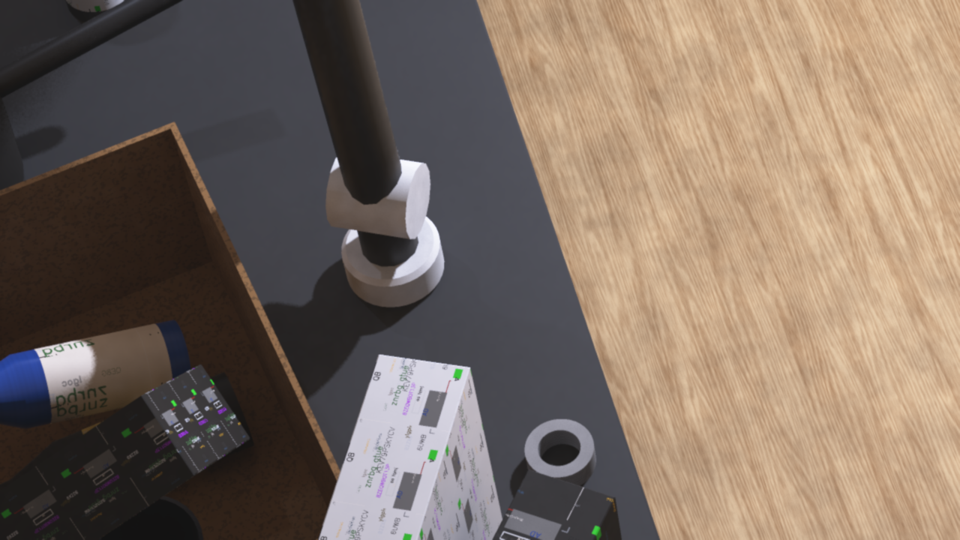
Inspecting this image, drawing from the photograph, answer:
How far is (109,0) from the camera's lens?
8.520 ft

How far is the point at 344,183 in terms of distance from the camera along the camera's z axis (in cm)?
231.7

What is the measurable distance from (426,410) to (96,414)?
0.467 meters

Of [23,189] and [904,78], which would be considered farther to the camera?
[904,78]

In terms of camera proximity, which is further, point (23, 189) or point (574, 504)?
point (23, 189)

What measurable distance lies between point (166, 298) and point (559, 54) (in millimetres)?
1022

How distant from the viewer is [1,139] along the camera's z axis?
2457mm

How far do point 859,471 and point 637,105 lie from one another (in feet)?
1.720

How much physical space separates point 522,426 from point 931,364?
84.9 centimetres

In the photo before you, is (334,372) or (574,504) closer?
(574,504)

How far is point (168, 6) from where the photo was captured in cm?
246.9

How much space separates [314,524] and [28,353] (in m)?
0.249

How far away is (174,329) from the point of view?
91.25 inches

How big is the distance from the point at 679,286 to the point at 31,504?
1.230 m

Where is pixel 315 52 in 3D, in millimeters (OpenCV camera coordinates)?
(-116, -154, 2173)

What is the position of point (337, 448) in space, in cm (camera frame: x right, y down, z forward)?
(-10.8, 13.5, 232.5)

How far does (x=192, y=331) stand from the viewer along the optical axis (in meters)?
2.404

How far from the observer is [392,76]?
8.337 feet

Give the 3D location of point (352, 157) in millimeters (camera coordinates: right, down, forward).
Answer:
(-94, -83, 2268)

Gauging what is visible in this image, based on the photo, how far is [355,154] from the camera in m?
2.265

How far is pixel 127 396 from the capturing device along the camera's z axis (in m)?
2.303

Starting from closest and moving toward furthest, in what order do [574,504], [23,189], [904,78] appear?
[574,504], [23,189], [904,78]

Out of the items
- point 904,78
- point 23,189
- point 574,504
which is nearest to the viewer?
point 574,504
